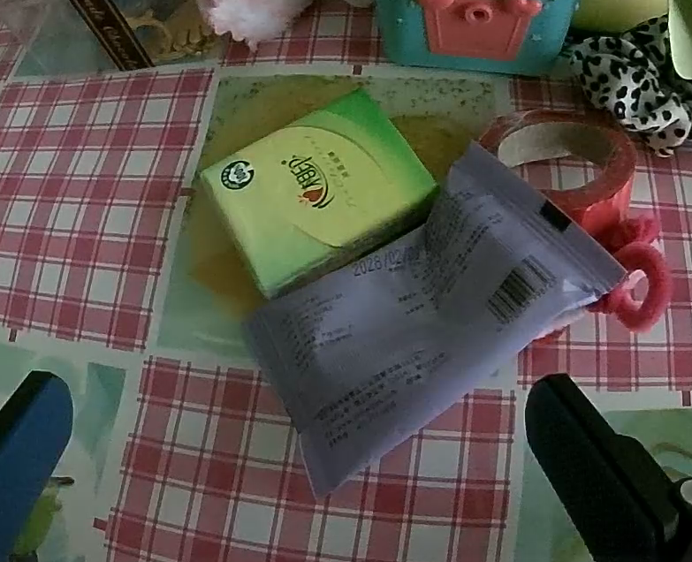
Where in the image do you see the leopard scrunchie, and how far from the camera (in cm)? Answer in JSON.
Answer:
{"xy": [687, 85], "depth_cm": 16.6}

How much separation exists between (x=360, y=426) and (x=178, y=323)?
75mm

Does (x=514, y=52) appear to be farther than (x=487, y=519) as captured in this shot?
Yes

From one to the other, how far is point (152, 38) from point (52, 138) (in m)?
0.07

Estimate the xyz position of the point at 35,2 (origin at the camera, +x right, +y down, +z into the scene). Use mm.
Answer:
(-126, -112, 174)

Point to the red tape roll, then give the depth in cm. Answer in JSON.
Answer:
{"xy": [563, 164], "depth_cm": 18.7}

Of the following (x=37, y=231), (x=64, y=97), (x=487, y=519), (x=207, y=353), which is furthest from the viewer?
(x=64, y=97)

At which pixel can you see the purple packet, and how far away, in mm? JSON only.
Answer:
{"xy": [422, 323], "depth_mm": 153}

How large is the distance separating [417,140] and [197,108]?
3.61 inches

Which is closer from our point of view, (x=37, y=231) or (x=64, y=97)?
(x=37, y=231)

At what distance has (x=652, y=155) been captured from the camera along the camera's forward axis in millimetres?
184

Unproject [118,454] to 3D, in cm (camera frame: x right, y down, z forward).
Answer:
(-7.5, 6.0, 16.5)

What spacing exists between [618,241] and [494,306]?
0.05 metres

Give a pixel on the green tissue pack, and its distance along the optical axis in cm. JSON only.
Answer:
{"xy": [315, 200], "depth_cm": 16.5}

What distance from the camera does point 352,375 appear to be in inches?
5.82

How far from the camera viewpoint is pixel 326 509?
15.4cm

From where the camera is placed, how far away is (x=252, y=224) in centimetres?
16.4

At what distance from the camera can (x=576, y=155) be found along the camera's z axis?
182 millimetres

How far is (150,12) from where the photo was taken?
0.19 metres

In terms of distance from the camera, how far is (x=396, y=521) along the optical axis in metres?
0.15

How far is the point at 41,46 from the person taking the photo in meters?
0.20
